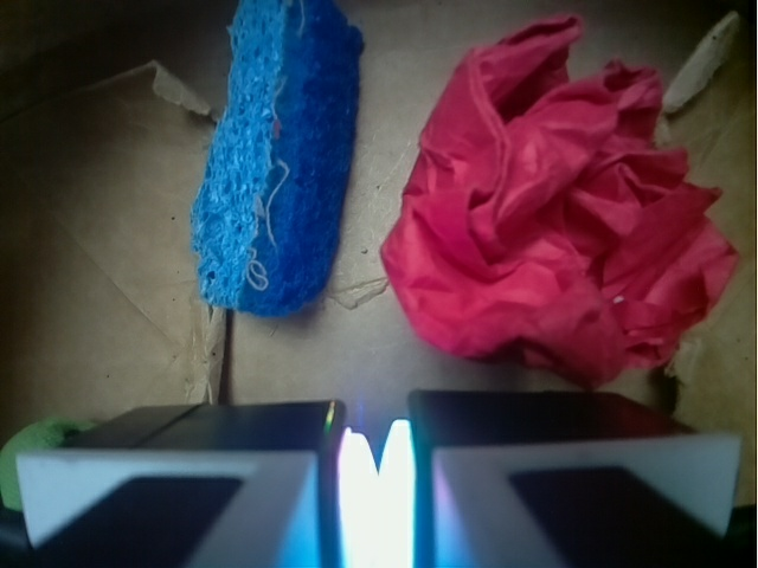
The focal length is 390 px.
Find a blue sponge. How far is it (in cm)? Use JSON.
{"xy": [267, 210], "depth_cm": 7.4}
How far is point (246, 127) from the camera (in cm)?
7.6
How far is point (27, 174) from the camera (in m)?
0.110
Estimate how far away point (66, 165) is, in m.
0.107
